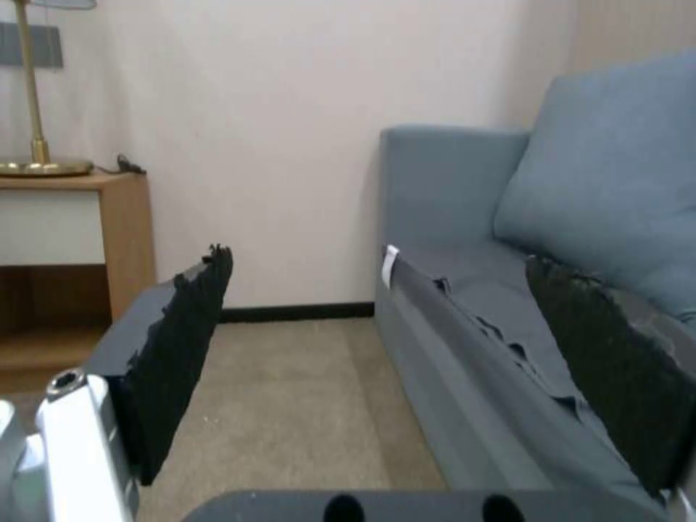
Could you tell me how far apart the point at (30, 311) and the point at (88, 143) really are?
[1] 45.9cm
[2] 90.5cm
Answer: [1]
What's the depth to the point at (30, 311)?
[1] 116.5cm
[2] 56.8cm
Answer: [1]
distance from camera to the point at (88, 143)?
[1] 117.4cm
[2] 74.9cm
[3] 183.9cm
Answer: [1]
